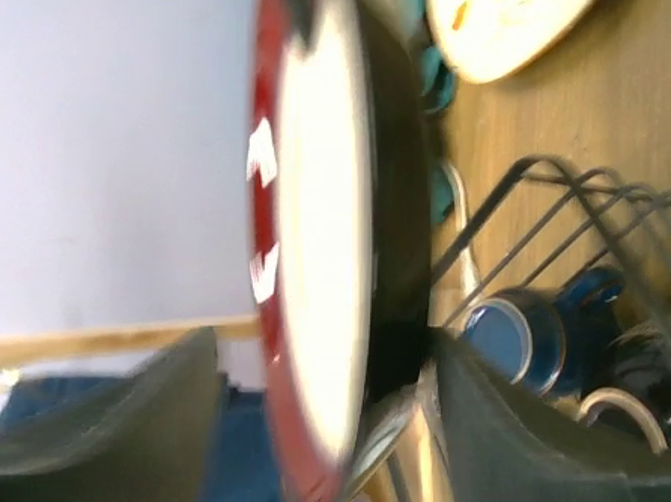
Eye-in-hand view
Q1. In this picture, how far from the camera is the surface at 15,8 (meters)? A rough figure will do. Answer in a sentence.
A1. The surface at 15,8 lies at roughly 0.61 m from the camera.

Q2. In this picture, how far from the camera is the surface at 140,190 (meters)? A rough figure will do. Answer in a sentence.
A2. The surface at 140,190 lies at roughly 0.67 m from the camera.

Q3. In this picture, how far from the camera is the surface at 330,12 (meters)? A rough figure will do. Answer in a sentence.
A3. The surface at 330,12 lies at roughly 0.20 m from the camera.

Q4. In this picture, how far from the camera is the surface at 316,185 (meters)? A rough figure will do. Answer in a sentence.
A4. The surface at 316,185 lies at roughly 0.26 m from the camera.

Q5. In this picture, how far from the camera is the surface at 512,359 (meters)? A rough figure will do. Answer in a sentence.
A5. The surface at 512,359 lies at roughly 0.30 m from the camera.

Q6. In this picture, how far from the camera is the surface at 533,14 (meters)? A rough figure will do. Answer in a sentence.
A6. The surface at 533,14 lies at roughly 0.40 m from the camera.

